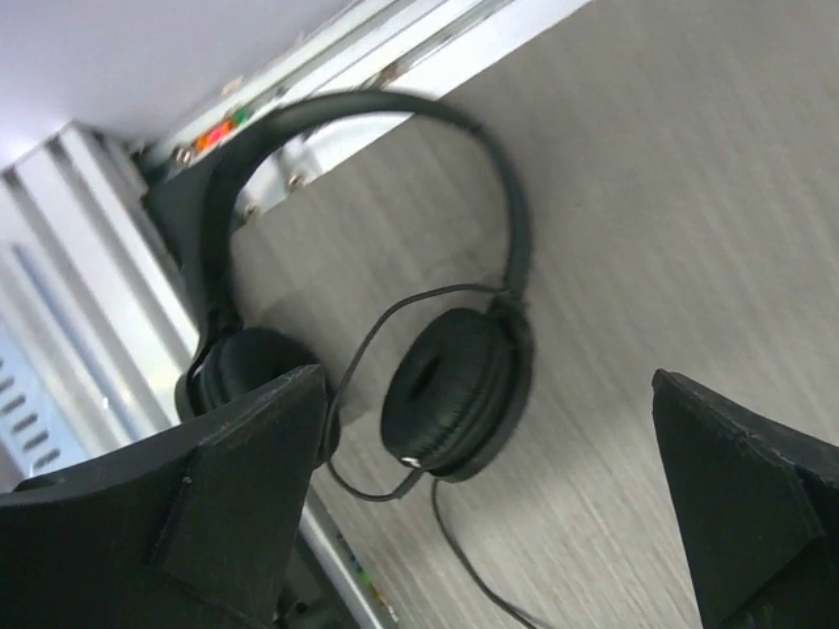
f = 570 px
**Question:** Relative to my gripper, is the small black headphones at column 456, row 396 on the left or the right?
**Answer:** Left

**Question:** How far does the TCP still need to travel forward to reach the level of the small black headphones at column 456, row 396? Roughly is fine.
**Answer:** 0.03 metres

